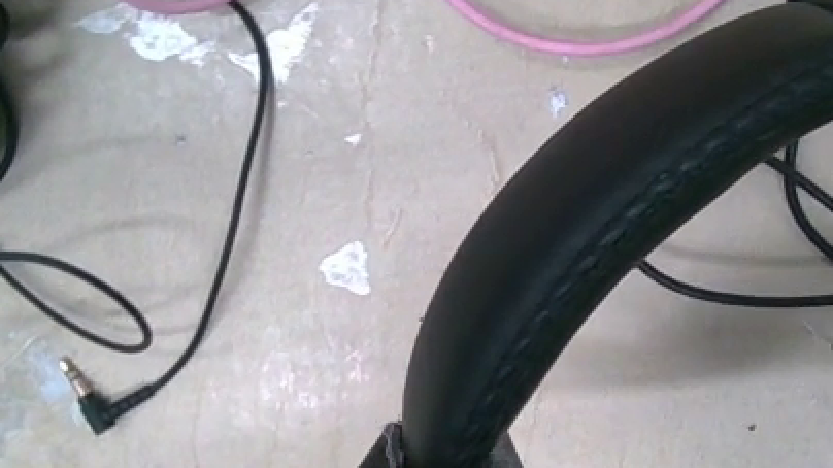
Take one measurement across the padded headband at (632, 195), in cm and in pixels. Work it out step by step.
Actual span: about 7.5 cm
Edges: (404, 418), (824, 10)
Apparent span = sqrt((824 - 404)^2 + (418 - 10)^2) = 586 px
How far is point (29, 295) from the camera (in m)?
0.290
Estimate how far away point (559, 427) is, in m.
0.300
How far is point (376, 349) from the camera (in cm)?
29.5
